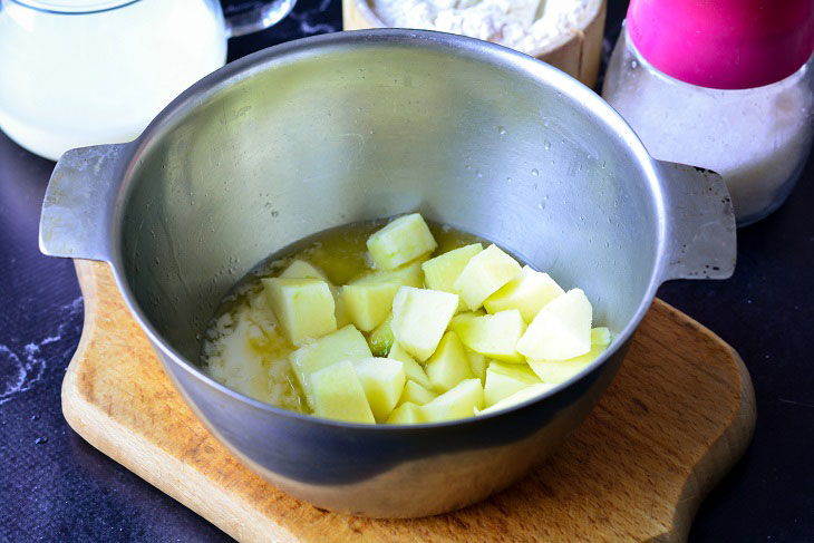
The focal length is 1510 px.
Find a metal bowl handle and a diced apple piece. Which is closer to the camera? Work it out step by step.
Metal bowl handle: at (697, 223), depth ≈ 48.2 cm
Diced apple piece: at (524, 293), depth ≈ 55.4 cm
Compare the depths: 48.2 < 55.4
Closer: metal bowl handle
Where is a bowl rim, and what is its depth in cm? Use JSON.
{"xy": [413, 41], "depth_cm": 55.6}
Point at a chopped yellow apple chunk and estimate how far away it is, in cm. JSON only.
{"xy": [327, 355], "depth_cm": 54.5}
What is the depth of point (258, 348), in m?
0.56
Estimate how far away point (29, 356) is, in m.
0.58
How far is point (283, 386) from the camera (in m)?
0.55
